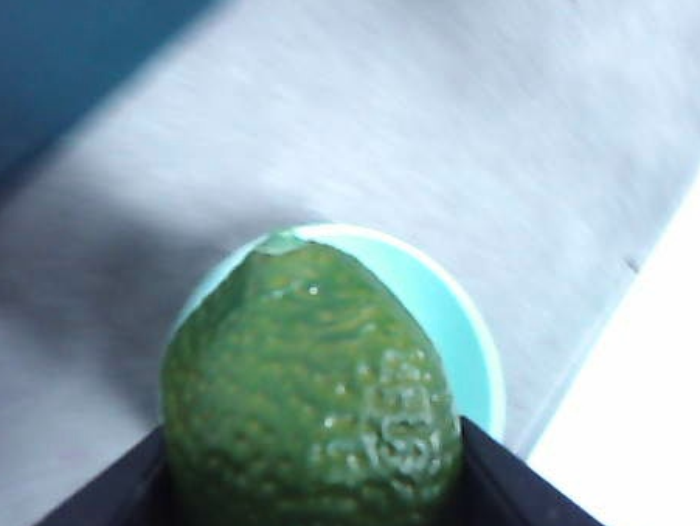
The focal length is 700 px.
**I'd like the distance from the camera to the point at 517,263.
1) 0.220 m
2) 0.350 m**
2

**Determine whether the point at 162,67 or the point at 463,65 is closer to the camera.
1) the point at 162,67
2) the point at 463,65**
1

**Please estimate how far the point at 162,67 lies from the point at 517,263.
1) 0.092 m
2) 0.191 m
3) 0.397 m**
2

